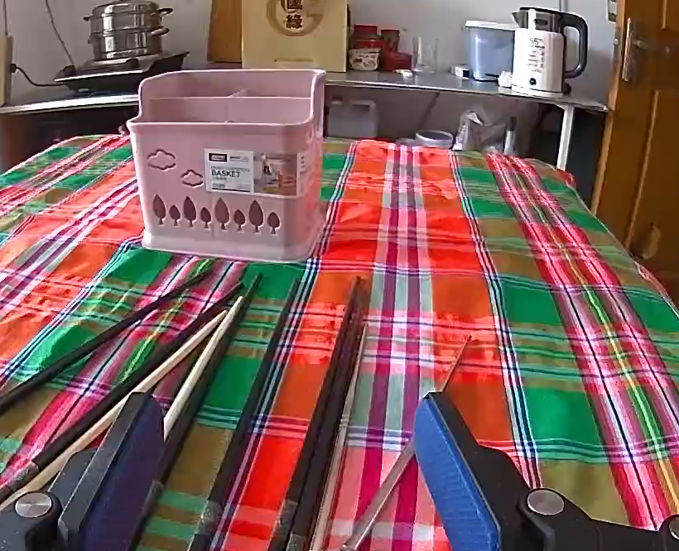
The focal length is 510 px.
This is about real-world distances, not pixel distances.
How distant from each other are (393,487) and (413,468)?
1.6cm

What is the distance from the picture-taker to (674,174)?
1.302 m

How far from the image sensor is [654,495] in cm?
20.0

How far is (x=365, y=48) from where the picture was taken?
4.956 feet

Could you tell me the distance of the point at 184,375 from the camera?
10.82 inches

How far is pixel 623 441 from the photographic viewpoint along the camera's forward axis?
235 mm

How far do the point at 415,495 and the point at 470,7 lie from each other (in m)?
1.694

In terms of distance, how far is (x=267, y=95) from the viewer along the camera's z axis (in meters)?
0.427

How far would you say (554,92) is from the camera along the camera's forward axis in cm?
121.2

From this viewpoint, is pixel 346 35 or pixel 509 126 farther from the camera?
pixel 509 126

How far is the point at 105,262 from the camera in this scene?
1.264ft

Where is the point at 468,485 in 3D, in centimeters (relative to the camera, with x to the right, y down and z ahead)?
(2.4, 3.7, 8.4)

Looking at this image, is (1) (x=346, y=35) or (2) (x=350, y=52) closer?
(1) (x=346, y=35)

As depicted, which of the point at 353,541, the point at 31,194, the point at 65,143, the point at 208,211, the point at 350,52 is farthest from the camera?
the point at 350,52

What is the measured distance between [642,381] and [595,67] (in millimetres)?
1688

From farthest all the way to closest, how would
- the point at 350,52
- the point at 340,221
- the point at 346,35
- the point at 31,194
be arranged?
the point at 350,52 > the point at 346,35 > the point at 31,194 > the point at 340,221

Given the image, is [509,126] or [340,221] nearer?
[340,221]

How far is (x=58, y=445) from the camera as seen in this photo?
0.214 meters

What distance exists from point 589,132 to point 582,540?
57.85 inches

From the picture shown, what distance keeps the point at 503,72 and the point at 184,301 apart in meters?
1.286

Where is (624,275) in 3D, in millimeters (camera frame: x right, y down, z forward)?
(243, 0, 385)

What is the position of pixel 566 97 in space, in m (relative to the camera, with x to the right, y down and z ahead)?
(0.618, -0.471, 1.214)

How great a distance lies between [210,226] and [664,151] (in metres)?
1.423
